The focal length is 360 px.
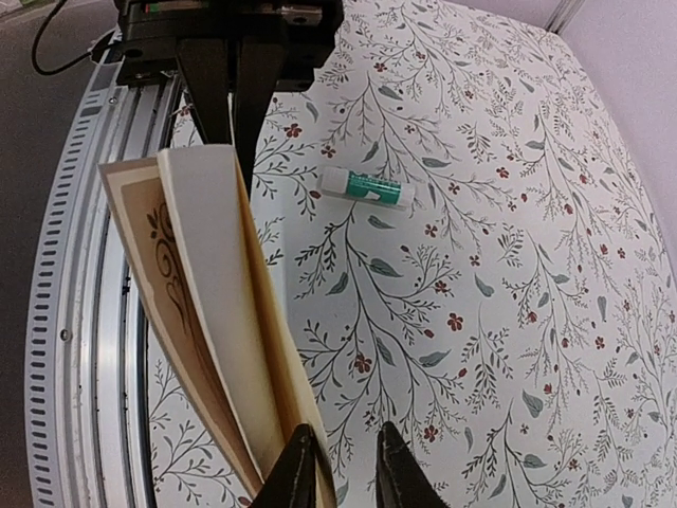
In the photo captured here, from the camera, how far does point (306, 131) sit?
1.223 ft

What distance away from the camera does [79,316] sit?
26.6 cm

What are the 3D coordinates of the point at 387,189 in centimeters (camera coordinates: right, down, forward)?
(4.5, -5.8, 33.5)

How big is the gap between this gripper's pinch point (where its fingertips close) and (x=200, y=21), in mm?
157

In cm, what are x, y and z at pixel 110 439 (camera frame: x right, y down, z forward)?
(-19.5, 16.0, 23.5)

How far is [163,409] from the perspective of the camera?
0.255 metres

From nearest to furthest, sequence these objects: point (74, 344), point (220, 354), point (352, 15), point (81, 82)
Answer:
point (220, 354) → point (74, 344) → point (81, 82) → point (352, 15)

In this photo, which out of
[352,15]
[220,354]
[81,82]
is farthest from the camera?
[352,15]

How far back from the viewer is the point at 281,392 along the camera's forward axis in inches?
3.74

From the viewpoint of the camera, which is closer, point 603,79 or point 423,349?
point 423,349

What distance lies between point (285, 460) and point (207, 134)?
4.84 inches

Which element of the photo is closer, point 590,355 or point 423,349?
point 423,349

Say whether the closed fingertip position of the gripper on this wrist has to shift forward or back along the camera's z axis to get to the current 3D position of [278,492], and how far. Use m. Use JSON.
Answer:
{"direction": "back", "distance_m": 0.032}

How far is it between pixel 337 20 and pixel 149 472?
34.3cm

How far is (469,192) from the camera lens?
377mm

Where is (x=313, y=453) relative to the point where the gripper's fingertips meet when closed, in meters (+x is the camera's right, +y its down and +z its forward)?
(-0.008, 0.001, -0.008)

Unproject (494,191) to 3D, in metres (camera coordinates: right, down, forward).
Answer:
(0.177, -0.069, 0.384)

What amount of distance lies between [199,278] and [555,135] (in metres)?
0.539

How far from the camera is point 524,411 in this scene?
29.8 cm

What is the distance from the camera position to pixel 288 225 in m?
0.330

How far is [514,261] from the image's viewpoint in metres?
0.354

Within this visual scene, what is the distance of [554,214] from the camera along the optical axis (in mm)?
389

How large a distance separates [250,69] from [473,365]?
0.299 meters

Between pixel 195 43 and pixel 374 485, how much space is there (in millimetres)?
322

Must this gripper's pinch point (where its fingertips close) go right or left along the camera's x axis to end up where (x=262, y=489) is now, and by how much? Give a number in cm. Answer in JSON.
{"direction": "left", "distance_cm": 1.7}
